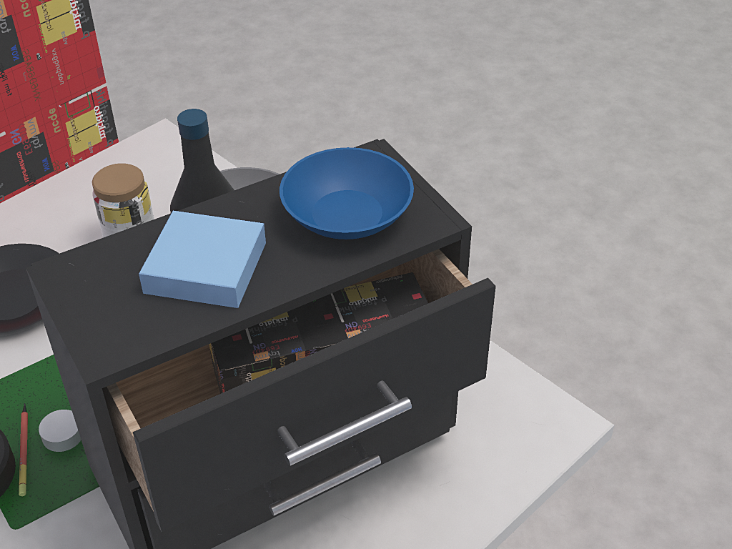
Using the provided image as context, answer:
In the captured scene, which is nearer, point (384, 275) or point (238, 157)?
point (384, 275)

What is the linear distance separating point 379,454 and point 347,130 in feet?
6.331

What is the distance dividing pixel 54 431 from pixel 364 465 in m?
0.352

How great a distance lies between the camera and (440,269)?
978 mm

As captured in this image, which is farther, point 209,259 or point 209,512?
point 209,512

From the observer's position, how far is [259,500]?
3.348 feet

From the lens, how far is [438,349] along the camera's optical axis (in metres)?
0.929

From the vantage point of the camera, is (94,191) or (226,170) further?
(226,170)

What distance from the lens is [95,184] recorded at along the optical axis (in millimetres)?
1277

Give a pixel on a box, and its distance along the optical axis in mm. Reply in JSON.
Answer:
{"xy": [203, 259], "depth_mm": 885}

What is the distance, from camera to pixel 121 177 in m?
1.287

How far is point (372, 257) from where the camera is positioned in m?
0.921

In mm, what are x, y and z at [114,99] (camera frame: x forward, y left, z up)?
(3040, 732, 510)

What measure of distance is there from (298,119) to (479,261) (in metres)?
0.755

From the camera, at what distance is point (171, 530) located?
3.199 feet

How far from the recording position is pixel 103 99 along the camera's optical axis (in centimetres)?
170.7

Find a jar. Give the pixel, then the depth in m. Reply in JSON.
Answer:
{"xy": [121, 198], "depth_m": 1.270}

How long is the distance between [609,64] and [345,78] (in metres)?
0.795

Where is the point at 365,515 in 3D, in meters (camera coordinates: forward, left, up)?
(1.072, 0.000, -0.247)
